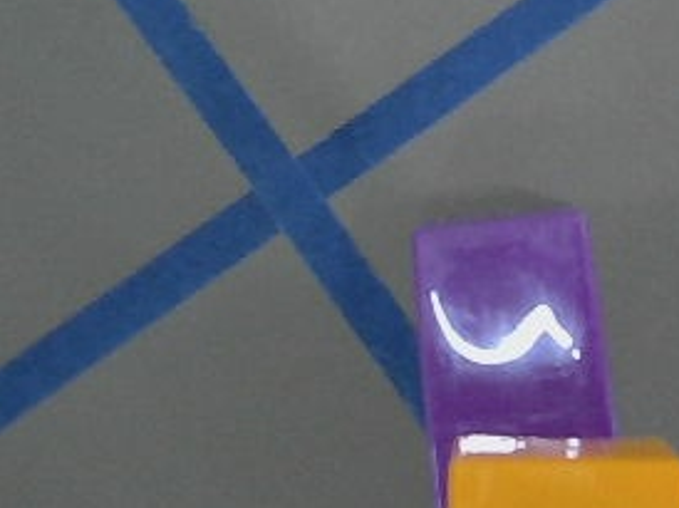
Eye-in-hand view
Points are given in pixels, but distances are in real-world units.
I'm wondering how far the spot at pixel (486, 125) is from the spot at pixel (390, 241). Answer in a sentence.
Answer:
My estimate is 29 millimeters.
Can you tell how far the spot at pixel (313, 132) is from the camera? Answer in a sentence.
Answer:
The camera is 222 millimeters from the spot at pixel (313, 132).
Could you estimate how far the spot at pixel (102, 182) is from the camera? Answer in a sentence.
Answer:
Its depth is about 229 millimeters.
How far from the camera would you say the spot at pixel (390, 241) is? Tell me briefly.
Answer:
Maybe 223 millimeters.
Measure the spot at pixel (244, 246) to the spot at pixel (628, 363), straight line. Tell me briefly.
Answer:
Just about 77 millimeters.
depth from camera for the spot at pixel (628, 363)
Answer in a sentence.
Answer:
The spot at pixel (628, 363) sits about 219 millimeters away.
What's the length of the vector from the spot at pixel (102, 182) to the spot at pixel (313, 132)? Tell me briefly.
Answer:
Best guess: 42 millimeters.
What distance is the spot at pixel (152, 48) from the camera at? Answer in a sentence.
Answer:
Its depth is about 225 millimeters.
